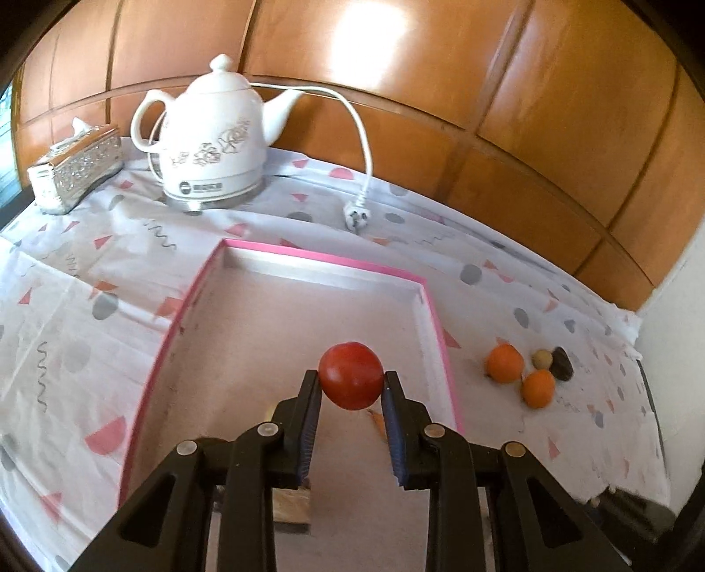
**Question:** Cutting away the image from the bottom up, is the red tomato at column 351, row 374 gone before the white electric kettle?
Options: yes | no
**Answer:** yes

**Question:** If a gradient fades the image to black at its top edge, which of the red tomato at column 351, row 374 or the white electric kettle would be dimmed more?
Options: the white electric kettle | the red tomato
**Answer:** the white electric kettle

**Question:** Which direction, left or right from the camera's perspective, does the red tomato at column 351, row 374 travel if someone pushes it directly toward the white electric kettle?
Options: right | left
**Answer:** left

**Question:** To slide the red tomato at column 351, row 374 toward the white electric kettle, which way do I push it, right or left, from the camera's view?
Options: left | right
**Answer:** left

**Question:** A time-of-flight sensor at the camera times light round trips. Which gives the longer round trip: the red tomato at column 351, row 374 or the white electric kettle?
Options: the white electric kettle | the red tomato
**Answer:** the white electric kettle

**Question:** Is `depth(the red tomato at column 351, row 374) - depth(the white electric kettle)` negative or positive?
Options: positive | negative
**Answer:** negative

